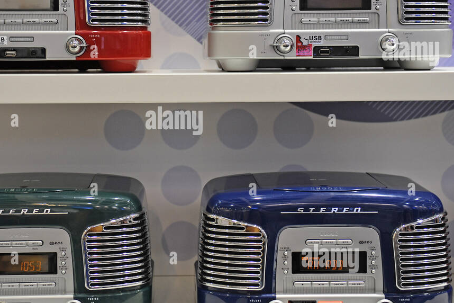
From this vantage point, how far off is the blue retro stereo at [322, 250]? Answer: 1.39 m
